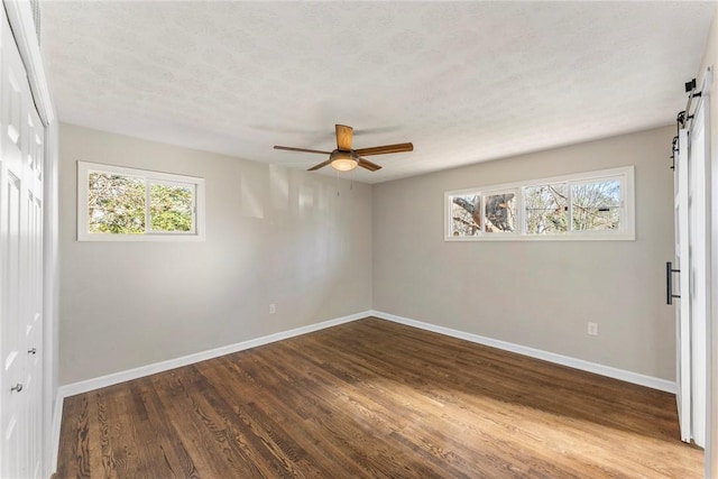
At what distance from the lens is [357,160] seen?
2.72 metres

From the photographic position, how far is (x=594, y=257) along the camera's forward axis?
3.24 m

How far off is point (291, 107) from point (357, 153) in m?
0.65

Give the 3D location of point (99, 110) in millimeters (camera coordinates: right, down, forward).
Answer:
(-2093, -1040, 2486)

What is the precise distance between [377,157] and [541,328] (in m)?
2.82

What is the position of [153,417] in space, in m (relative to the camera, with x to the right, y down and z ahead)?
(-1.62, 1.41, 2.43)

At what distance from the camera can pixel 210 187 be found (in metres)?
3.66

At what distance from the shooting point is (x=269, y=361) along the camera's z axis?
3.53 m

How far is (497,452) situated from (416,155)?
2979 mm

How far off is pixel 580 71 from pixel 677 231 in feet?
5.37

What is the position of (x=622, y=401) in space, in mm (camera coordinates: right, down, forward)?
(2247, 1380, 2635)

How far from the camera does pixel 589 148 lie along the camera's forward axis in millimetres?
3264

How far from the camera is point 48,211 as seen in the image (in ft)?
6.19

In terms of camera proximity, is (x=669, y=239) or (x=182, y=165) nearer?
(x=669, y=239)

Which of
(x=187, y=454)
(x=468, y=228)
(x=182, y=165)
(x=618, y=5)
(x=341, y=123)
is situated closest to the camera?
(x=618, y=5)

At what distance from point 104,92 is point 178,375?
264 cm

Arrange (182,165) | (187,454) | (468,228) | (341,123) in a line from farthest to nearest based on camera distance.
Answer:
(468,228) > (182,165) > (341,123) > (187,454)

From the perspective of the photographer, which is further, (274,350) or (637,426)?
(274,350)

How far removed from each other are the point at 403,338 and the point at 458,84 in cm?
334

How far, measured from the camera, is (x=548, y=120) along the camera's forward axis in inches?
106

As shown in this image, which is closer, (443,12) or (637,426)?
(443,12)

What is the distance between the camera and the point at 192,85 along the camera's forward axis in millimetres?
2105

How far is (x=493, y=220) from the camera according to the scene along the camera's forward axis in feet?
13.6
